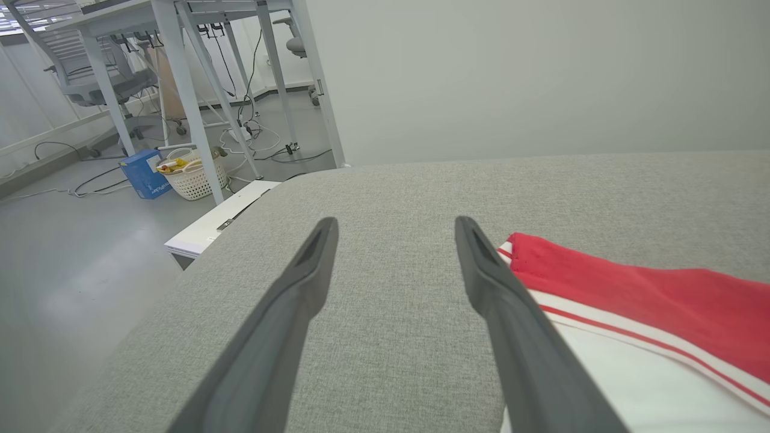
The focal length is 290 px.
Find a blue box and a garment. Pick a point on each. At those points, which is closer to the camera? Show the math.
Blue box: pixel (151, 184), depth ≈ 141.6 cm
Garment: pixel (686, 313), depth ≈ 16.8 cm
Compare the depths: 16.8 < 141.6
Closer: garment
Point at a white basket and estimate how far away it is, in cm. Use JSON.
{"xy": [188, 181], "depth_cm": 129.1}
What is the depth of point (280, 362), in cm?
6.1
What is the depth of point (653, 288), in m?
0.184
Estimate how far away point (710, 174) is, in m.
0.311
